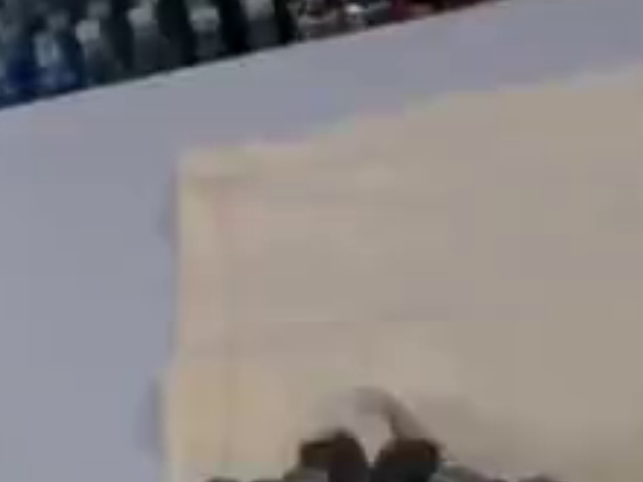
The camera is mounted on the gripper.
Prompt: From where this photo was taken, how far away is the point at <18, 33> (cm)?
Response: 135.7

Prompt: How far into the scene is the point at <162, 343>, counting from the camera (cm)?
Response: 32.5

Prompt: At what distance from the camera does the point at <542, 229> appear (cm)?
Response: 34.3

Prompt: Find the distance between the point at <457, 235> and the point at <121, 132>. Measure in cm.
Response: 20.0

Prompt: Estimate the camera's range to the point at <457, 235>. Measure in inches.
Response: 13.8

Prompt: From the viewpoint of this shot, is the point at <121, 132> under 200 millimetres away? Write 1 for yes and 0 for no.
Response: 0

